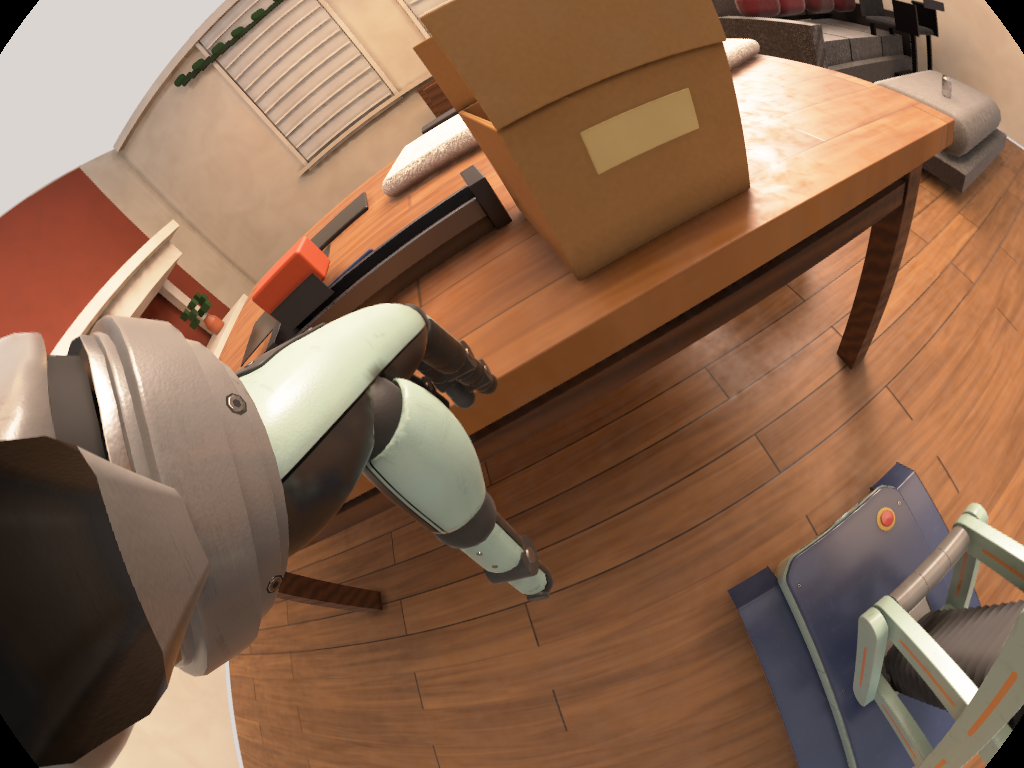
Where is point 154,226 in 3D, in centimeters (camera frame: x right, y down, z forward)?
(-334.9, -147.5, 203.3)

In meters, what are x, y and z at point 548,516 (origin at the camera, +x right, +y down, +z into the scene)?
(0.103, 0.376, 0.992)

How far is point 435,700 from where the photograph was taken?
0.800 m

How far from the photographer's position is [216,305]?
250.9 cm

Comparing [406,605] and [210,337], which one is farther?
[210,337]

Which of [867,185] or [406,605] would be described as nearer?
[867,185]

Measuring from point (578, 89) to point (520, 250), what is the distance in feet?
0.714

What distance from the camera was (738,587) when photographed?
58.9 centimetres

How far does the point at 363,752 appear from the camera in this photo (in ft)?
2.442

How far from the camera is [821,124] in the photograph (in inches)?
11.15

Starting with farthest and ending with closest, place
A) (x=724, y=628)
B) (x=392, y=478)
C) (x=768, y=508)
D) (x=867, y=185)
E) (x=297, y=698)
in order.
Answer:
(x=297, y=698) > (x=768, y=508) > (x=724, y=628) > (x=867, y=185) > (x=392, y=478)

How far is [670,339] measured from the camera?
41.8cm

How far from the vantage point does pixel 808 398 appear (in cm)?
77.8

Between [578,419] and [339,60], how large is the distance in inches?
134.63

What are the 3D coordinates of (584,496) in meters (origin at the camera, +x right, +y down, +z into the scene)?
(0.201, 0.312, 0.974)

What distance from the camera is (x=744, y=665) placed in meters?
0.539

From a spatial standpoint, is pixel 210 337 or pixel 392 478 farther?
pixel 210 337

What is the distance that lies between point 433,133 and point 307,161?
274.7 centimetres

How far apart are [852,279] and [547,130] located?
130.3 centimetres

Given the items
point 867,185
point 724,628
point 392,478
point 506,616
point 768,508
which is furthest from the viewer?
point 506,616

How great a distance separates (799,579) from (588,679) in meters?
0.552

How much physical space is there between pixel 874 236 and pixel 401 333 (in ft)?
2.962

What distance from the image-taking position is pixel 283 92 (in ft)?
6.642
